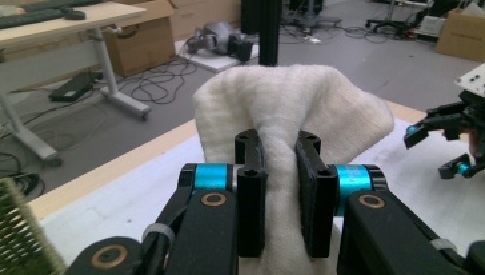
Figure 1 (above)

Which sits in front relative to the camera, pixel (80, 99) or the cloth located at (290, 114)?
cloth located at (290, 114)
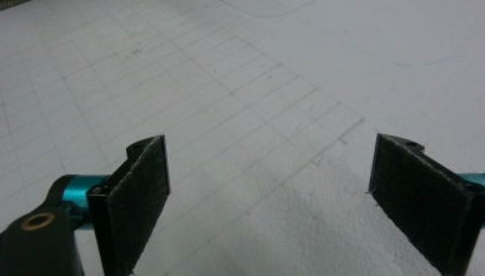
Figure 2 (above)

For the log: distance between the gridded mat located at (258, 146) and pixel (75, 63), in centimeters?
19
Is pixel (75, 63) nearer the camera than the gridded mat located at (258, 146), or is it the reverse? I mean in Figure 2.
gridded mat located at (258, 146)
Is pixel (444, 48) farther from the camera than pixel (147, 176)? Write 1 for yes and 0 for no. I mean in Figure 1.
1
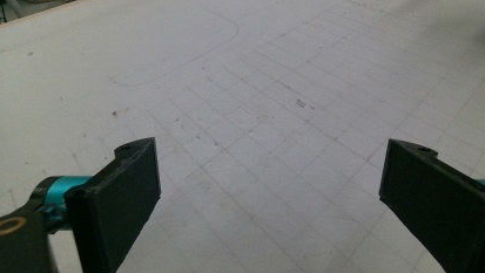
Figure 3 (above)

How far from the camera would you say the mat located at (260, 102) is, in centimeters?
20
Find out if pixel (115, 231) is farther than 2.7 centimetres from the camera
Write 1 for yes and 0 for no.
1
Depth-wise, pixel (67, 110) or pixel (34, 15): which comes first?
pixel (67, 110)
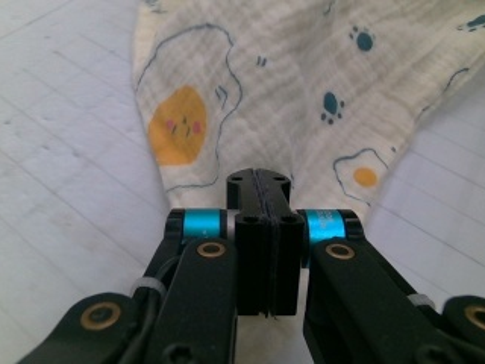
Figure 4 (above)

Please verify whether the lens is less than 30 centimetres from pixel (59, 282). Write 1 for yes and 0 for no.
1
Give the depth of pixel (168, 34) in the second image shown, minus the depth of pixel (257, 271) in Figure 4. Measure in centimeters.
18
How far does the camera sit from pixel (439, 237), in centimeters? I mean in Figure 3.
7
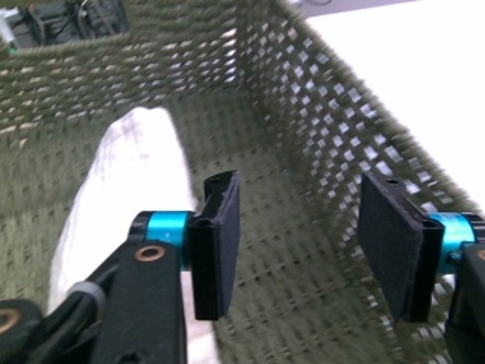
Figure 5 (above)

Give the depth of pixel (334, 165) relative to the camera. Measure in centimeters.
19
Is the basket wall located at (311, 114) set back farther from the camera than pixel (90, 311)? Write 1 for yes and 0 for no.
1
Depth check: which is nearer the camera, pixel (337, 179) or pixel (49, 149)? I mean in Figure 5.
pixel (337, 179)
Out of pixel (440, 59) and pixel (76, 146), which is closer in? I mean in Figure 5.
pixel (76, 146)
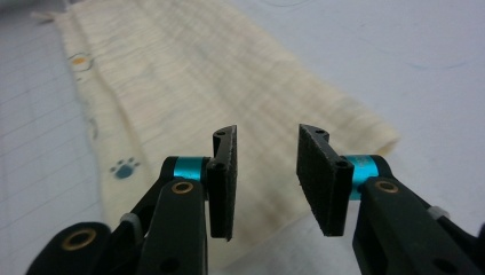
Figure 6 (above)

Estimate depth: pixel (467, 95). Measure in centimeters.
16
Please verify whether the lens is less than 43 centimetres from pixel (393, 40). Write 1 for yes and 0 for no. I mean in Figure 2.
1
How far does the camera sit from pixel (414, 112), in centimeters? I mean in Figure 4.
18
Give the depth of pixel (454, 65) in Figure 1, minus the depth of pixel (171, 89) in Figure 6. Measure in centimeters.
233
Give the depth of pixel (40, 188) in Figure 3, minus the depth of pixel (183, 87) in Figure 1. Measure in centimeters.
-211
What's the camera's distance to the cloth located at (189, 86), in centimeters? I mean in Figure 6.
19
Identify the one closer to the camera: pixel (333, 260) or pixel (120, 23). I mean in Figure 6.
pixel (333, 260)
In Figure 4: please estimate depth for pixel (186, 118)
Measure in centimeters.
14
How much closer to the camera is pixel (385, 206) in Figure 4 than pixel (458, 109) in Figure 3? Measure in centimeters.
4
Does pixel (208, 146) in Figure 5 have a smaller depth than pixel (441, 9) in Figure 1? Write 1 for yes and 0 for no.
1
